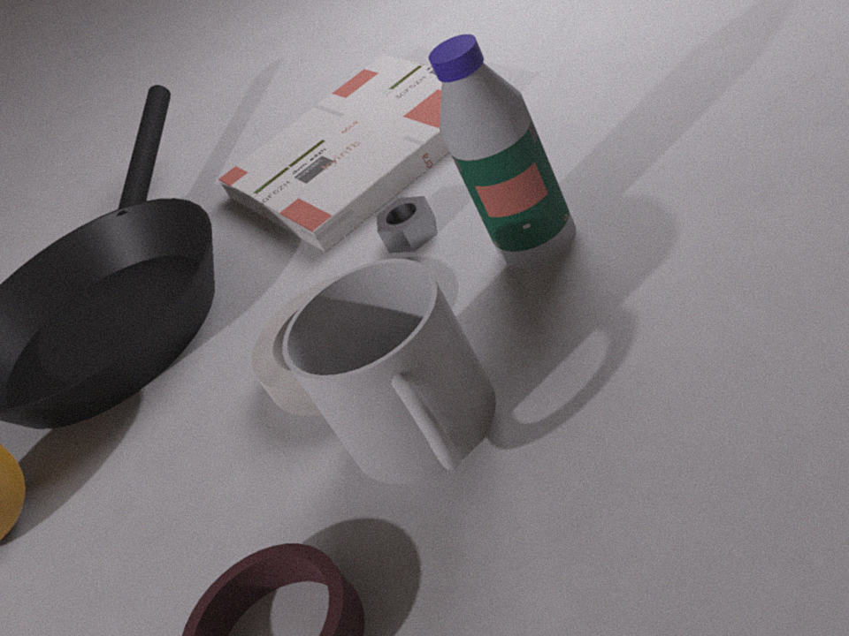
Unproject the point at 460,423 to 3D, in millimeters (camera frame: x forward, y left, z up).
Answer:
(549, -19, -57)

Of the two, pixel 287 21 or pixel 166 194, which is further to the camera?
pixel 287 21

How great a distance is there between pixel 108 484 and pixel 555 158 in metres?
0.39

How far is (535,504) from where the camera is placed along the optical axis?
515 mm

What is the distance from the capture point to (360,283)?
1.912ft

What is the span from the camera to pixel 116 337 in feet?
2.64

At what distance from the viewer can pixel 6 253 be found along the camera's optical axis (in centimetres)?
103.2

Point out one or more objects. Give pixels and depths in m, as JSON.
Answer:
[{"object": "nut", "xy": [407, 224], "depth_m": 0.719}, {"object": "pan", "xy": [106, 299], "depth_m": 0.859}]

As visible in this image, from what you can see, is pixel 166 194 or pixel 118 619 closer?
pixel 118 619

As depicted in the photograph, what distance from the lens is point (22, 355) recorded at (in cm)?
84.8

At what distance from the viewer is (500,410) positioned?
575 mm

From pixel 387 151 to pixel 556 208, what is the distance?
21.1cm

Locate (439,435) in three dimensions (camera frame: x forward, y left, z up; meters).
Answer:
(0.496, -0.008, -0.058)

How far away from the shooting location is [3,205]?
1.14 meters

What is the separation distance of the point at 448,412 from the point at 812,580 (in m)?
0.20

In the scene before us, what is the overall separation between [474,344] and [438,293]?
3.97 inches

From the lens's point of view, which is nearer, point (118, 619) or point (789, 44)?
point (118, 619)

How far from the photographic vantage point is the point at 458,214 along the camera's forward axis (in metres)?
0.74
